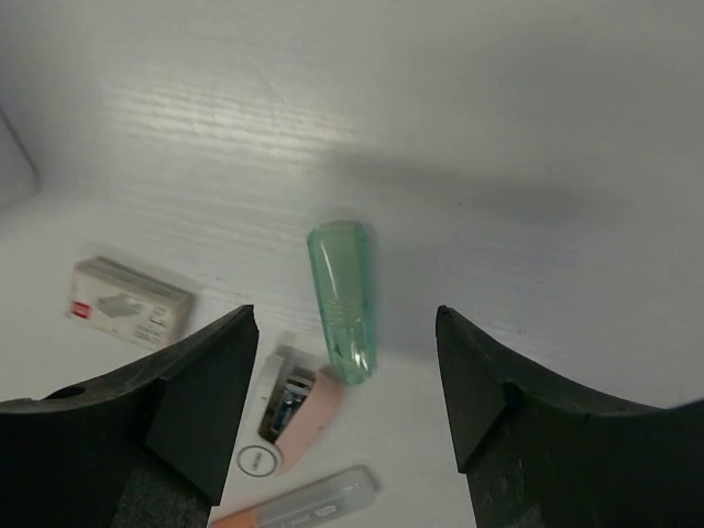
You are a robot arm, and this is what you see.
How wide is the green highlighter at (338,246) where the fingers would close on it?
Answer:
0.027m
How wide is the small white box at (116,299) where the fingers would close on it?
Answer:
0.034m
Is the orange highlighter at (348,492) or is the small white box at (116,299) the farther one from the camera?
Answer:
the orange highlighter
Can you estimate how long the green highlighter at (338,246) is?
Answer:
0.084m
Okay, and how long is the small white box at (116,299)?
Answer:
0.059m
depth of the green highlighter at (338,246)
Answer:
0.203m
